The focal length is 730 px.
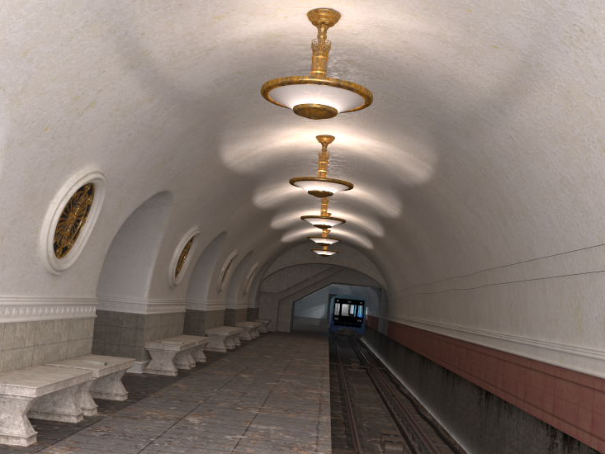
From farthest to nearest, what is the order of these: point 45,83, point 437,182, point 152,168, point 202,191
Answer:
point 202,191 > point 437,182 > point 152,168 > point 45,83

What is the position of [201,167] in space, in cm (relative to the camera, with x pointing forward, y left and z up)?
(1101, 152, 89)

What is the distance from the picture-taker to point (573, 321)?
781 centimetres

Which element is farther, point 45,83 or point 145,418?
point 145,418

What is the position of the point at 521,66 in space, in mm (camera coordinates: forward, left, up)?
(6150, -1791, 1314)

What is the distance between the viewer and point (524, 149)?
7501mm

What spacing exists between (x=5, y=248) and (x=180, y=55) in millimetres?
2415

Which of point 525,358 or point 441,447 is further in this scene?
point 441,447

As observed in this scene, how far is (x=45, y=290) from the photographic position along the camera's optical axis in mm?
7611

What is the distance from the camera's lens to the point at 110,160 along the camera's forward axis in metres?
7.97

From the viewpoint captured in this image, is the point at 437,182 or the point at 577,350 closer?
the point at 577,350

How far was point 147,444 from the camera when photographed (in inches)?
257

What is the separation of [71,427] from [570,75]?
17.8ft

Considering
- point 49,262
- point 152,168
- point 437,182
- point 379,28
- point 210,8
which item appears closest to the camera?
point 210,8

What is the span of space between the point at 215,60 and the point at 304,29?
1.00m

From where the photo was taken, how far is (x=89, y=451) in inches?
238

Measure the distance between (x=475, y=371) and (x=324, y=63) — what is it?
767 centimetres

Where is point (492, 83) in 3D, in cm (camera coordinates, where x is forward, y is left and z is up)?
(685, -174, 131)

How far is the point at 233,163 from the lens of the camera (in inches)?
470

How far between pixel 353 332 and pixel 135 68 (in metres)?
42.7

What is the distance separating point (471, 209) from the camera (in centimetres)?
1083

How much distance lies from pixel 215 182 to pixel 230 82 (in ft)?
14.0

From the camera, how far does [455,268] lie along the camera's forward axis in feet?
46.5
